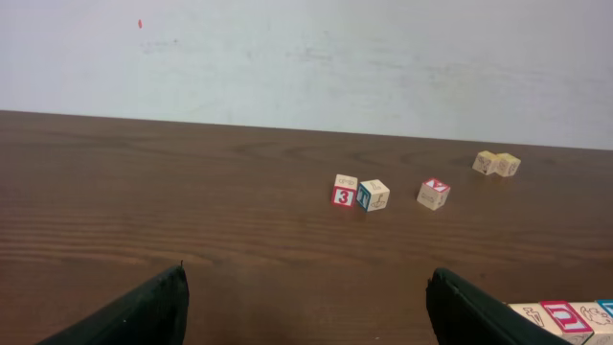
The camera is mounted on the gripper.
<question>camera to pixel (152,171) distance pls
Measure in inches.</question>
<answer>17.2</answer>
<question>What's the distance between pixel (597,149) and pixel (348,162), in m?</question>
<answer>0.632</answer>
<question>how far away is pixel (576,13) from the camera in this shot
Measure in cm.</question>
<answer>55.8</answer>
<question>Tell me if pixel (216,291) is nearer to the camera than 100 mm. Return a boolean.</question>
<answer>false</answer>
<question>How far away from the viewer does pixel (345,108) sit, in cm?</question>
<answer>60.2</answer>
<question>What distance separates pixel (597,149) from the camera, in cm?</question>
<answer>71.3</answer>
